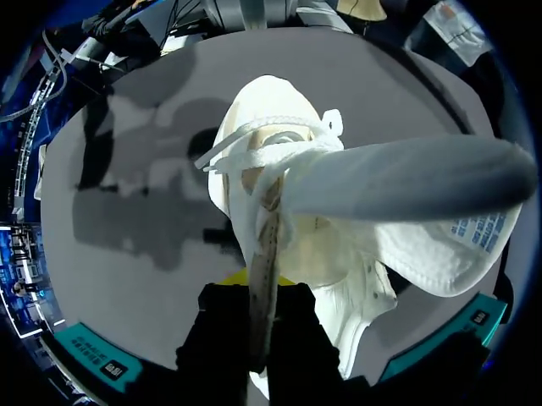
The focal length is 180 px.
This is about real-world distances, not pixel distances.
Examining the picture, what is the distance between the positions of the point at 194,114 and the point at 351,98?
0.207 m

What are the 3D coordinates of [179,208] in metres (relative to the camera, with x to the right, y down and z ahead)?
(-0.101, 0.007, 0.195)

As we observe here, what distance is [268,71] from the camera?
197mm

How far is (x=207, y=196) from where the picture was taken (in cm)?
19.4

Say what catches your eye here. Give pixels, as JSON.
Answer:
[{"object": "tongue", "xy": [269, 228]}]

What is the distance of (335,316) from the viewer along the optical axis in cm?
17.8

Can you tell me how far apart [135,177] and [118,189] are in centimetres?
4.1

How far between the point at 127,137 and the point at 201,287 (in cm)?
25.0

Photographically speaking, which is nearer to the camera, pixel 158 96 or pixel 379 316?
pixel 379 316

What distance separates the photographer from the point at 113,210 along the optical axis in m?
0.203

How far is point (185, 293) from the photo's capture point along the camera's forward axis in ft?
0.622

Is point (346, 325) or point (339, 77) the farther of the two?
point (339, 77)

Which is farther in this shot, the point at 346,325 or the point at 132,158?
the point at 132,158

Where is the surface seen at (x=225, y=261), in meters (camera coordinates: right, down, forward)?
(-0.044, 0.066, 0.189)

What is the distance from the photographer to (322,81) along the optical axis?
0.192 metres

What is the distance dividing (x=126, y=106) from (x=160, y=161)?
0.164 metres

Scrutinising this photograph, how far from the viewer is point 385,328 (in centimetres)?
17.0

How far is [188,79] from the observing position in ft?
0.674
